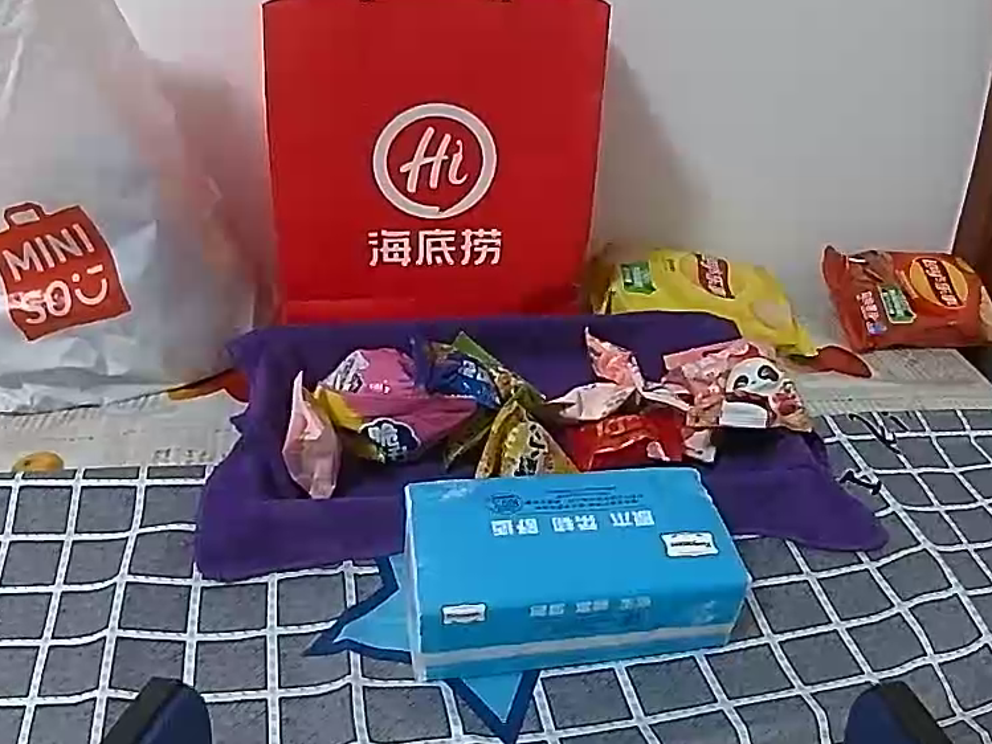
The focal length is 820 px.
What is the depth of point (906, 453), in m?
0.550
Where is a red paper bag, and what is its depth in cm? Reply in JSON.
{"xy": [437, 152], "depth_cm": 52.7}
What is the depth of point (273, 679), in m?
0.370
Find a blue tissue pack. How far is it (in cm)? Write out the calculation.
Position in the image: (570, 569)
Endpoints: (413, 581), (737, 554)
Span in pixels = sqrt((737 - 413)^2 + (581 - 554)^2) = 325 px
Actual span: about 15.3 cm
Distance = focal length * actual span / span in pixels = 820 * 15.3 / 325 = 38.6 cm
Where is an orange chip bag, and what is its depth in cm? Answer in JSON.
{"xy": [914, 301], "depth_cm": 69.9}
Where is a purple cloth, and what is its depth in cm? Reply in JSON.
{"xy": [278, 516], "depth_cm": 41.3}
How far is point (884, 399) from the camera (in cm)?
62.3
